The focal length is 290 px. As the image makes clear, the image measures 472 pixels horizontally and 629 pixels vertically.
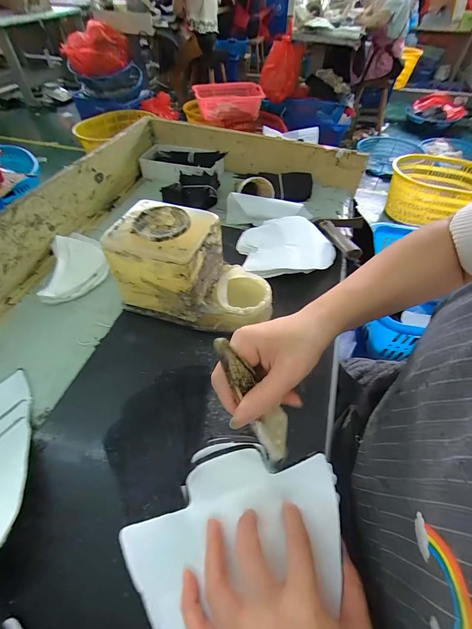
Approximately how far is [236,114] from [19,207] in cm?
242.9

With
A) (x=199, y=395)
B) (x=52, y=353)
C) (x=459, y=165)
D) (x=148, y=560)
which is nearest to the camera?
(x=148, y=560)

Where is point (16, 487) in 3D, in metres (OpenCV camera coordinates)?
(-0.197, 0.155, 0.264)

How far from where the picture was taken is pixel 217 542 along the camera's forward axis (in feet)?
0.733

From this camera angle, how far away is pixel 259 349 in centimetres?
22.7

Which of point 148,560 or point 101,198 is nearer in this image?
point 148,560

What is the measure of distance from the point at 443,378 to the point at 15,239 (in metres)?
0.580

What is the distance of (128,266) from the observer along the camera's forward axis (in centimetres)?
35.0

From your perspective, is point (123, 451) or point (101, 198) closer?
point (123, 451)

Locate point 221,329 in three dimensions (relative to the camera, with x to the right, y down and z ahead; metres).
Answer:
(-0.020, 0.020, 0.391)

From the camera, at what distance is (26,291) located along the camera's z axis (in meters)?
0.491

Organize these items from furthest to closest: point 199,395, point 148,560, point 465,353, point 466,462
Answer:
point 199,395 → point 148,560 → point 465,353 → point 466,462

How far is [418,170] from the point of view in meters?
2.097

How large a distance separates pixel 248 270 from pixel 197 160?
0.429 m

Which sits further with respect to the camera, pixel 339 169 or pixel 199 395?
pixel 339 169

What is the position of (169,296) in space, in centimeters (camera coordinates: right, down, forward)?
(-8.3, -2.3, 36.9)

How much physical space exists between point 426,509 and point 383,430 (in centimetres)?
7.2

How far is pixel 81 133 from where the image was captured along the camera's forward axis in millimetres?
2242

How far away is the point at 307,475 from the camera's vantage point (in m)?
0.269

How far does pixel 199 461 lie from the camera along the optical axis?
27.1 centimetres

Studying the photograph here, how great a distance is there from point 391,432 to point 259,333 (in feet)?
0.425

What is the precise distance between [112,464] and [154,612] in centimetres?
11.7

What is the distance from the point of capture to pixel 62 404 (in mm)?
336
